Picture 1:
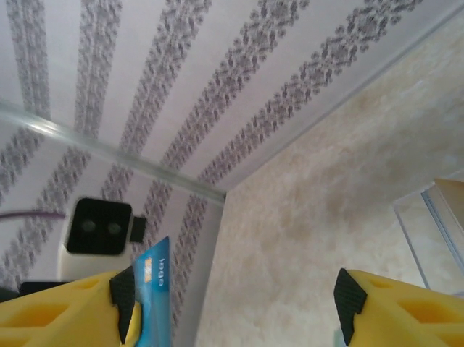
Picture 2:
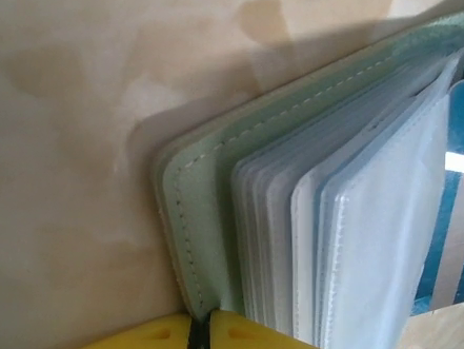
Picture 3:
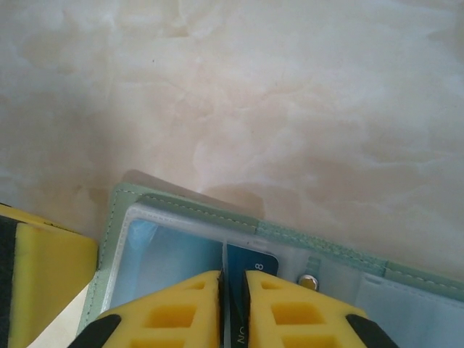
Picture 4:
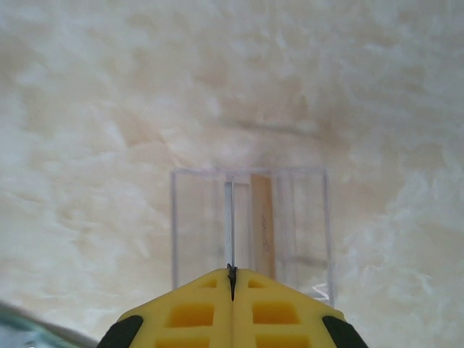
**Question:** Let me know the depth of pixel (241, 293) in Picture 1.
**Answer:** Its depth is about 629 mm.

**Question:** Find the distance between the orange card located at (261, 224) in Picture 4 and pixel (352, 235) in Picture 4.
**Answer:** Straight line: 75 mm.

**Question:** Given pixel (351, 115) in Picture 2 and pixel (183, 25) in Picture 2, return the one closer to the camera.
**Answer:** It's pixel (183, 25) in Picture 2.

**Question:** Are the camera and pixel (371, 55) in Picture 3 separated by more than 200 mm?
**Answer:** no

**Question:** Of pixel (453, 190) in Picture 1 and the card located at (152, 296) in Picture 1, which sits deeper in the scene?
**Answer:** Pixel (453, 190) in Picture 1.

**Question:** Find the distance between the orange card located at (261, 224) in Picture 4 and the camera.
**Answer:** 231 mm from the camera.

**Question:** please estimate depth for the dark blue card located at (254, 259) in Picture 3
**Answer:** The camera is 97 mm from the dark blue card located at (254, 259) in Picture 3.

